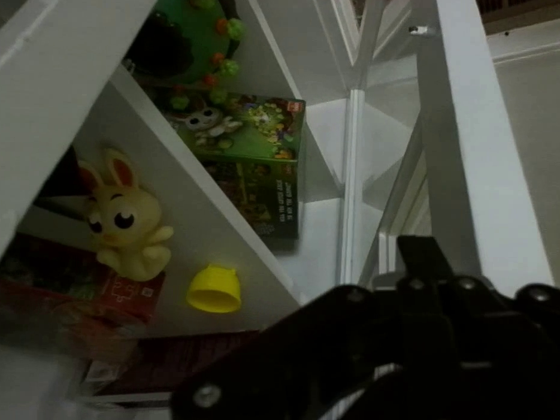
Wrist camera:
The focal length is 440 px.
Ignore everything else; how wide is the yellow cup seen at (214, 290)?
5.2 cm
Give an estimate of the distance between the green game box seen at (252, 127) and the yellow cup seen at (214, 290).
24.3 cm
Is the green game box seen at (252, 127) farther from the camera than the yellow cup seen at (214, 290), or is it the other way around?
The green game box
